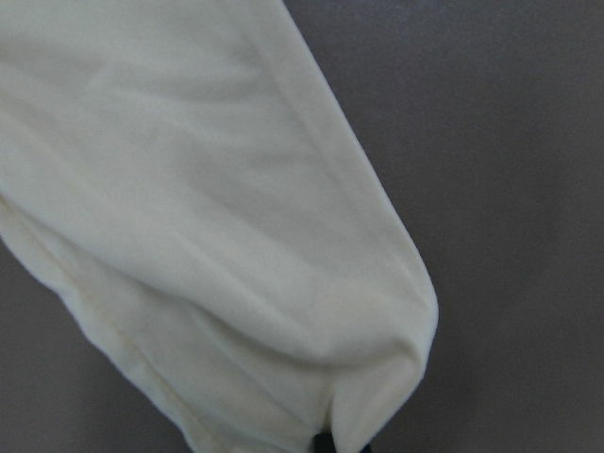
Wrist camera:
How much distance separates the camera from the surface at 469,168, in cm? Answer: Looks like 14.2 centimetres.
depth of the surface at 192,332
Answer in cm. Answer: 14.6 centimetres from the camera.
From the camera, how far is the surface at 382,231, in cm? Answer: Depth: 14.4 centimetres.
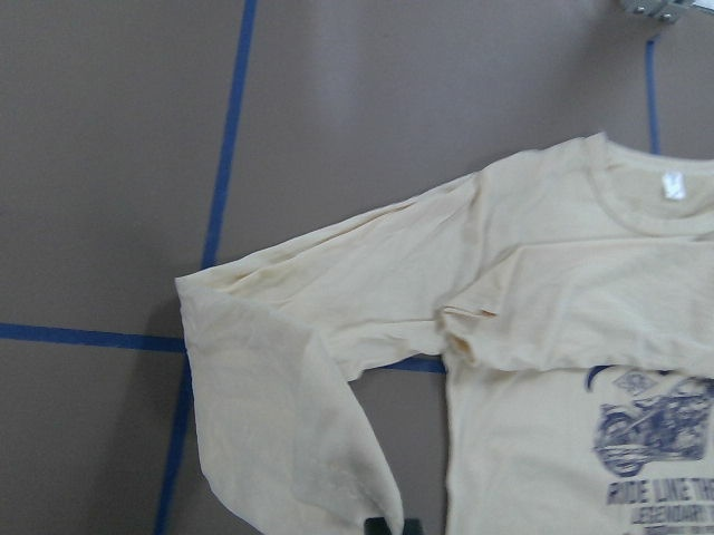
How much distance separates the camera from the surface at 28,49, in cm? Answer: Looks like 38.7 centimetres.
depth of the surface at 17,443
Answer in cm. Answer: 32.2 centimetres from the camera.
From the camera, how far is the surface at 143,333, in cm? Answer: Depth: 35.6 centimetres.
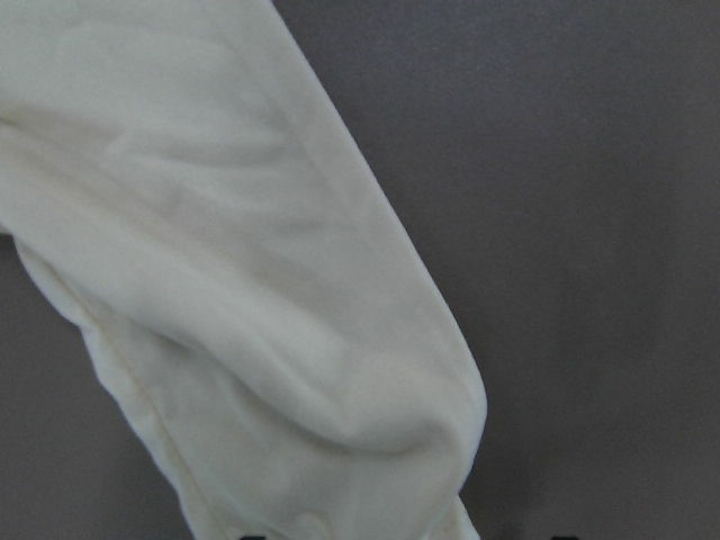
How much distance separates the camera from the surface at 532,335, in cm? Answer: Looks like 16.1 centimetres.
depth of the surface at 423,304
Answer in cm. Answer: 15.9 centimetres from the camera.
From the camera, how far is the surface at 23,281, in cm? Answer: Depth: 15.9 centimetres.
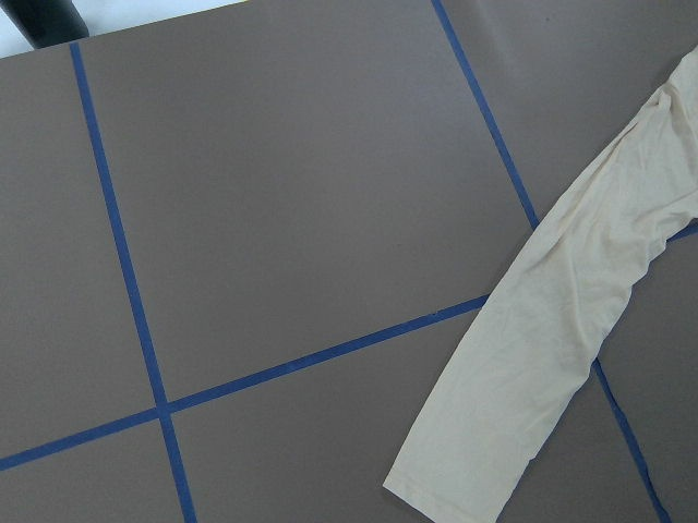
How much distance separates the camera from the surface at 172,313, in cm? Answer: Looks like 47.5 centimetres.
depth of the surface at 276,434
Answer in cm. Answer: 45.5 centimetres from the camera.
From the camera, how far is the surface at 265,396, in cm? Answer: Depth: 46.3 centimetres.
